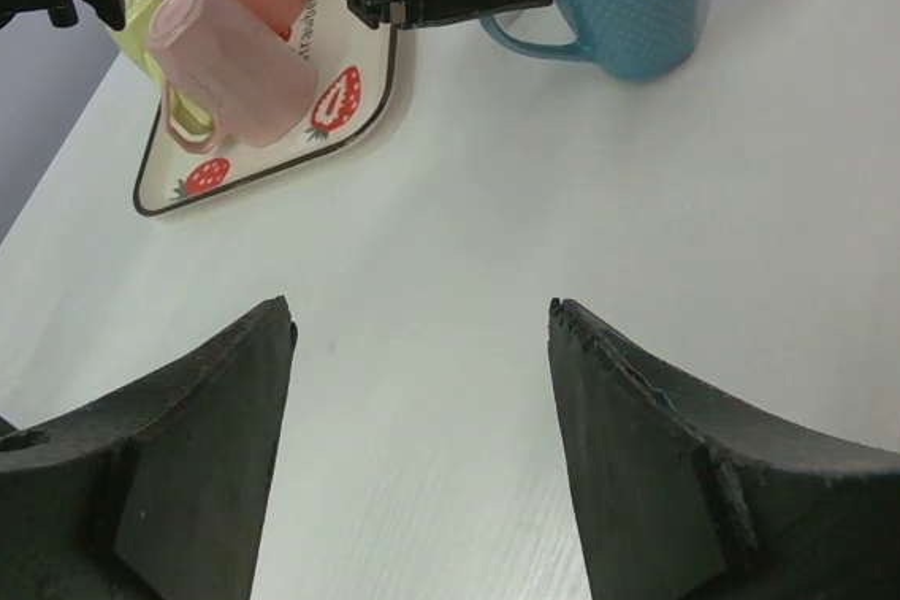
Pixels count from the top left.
Q1. In standard image coordinates, is the x value of the mug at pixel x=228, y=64 less than half the image width? Format: JSON
A1. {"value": "yes"}

Q2. Poking the mug so it moves away from the image's vertical centre line: right or left side? Format: JSON
A2. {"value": "right"}

